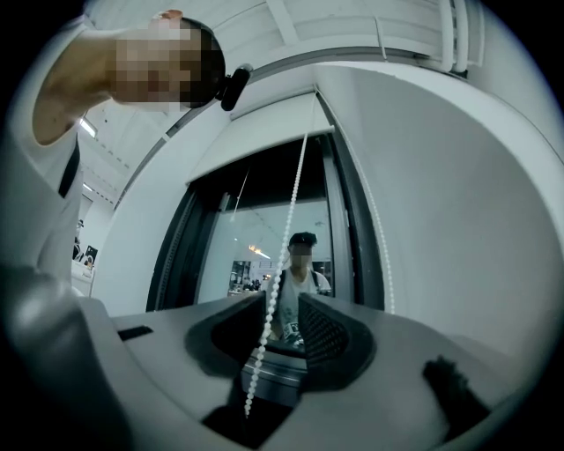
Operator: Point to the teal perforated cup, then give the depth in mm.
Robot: This image doesn't seem to have a teal perforated cup in it.
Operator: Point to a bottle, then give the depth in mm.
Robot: I can't answer that: there isn't a bottle in the photo.
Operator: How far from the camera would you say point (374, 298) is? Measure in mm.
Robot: About 175 millimeters
